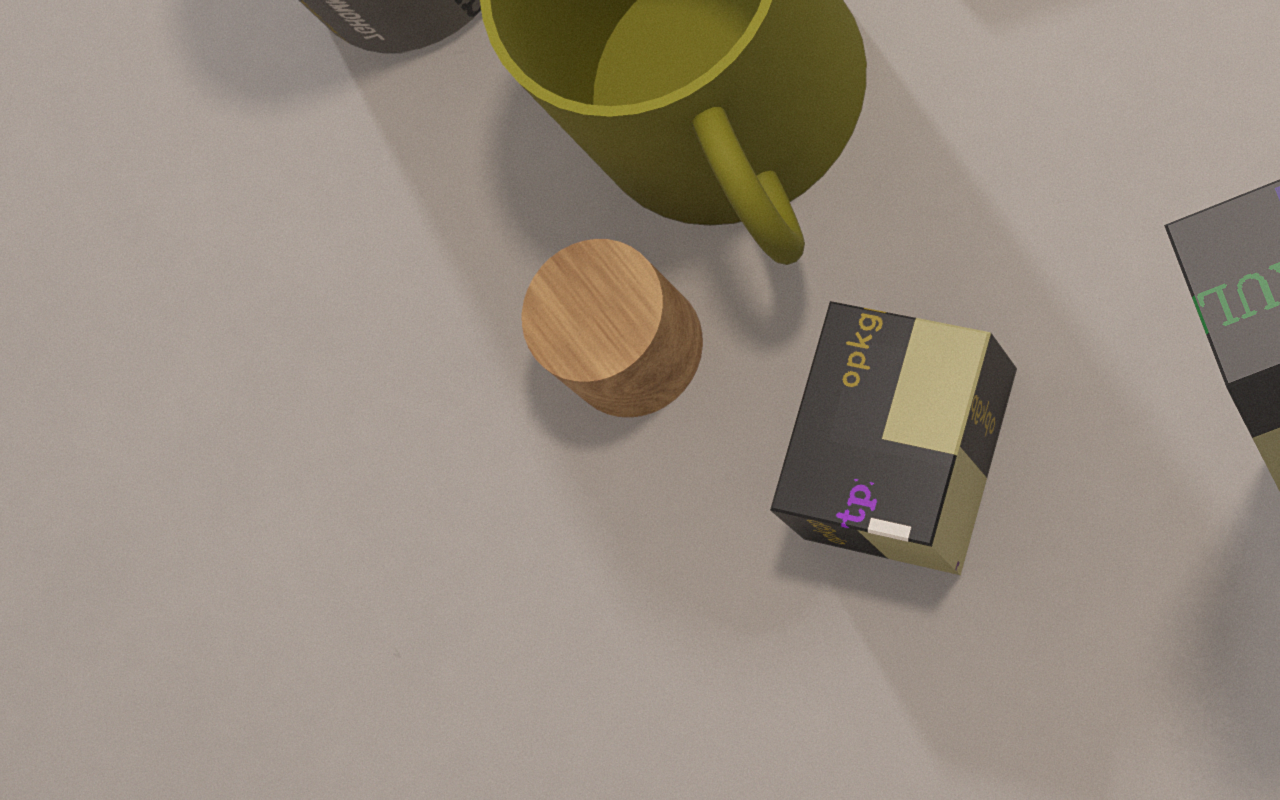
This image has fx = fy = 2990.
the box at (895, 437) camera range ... 83.0 centimetres
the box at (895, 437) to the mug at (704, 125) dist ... 10.1 centimetres
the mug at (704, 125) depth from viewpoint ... 82.7 centimetres
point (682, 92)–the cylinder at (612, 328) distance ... 8.1 centimetres
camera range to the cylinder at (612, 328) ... 86.6 centimetres
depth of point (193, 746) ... 91.6 centimetres
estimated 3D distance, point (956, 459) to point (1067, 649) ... 6.3 centimetres
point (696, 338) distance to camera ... 89.2 centimetres
